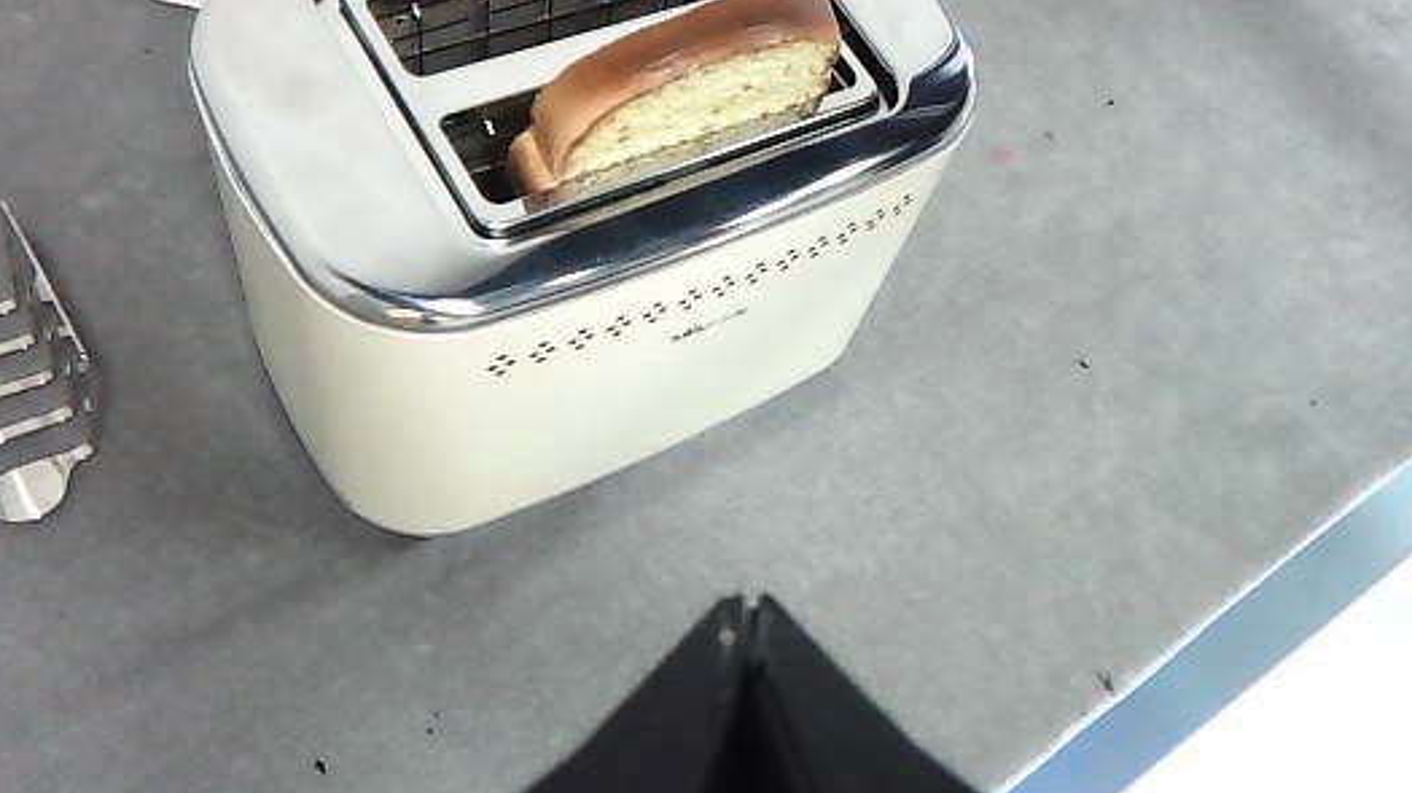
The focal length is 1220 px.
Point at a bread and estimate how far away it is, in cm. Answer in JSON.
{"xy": [681, 84], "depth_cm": 35.0}
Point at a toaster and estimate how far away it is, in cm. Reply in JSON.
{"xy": [477, 348], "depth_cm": 35.4}
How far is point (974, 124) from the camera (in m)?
0.673
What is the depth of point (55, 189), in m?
0.532
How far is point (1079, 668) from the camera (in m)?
0.524
